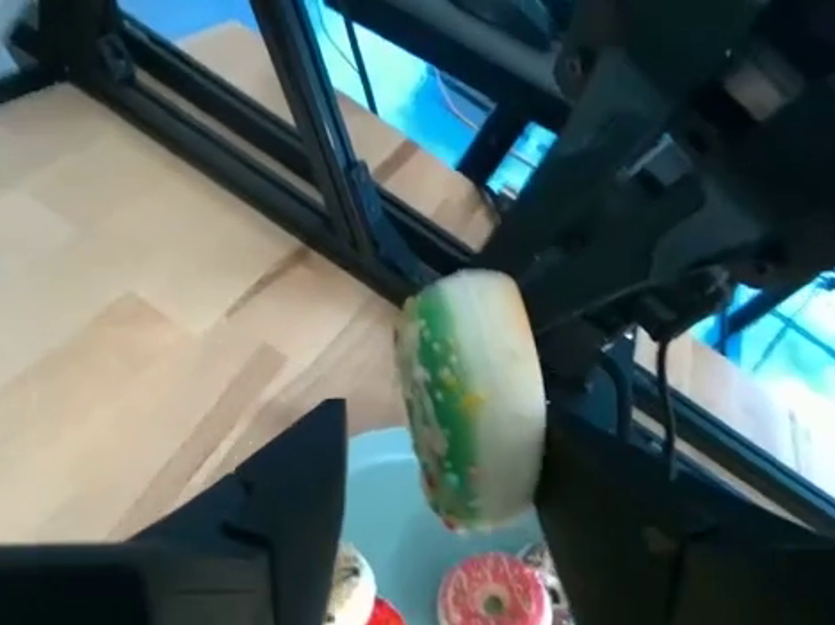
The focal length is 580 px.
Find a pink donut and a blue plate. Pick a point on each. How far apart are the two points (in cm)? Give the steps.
Pink donut: pixel (494, 608), depth ≈ 25.0 cm
Blue plate: pixel (403, 540), depth ≈ 27.7 cm
Offset in the image plane ≈ 4.3 cm
Depth offset = 27.7 - 25.0 = 2.7 cm
Straight-line distance = √(offset in the image plane² + depth offset²) = √(4.3² + 2.7²) = 5.1 cm
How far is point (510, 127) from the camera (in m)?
0.596
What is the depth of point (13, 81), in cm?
35.0
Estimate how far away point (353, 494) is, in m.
0.281
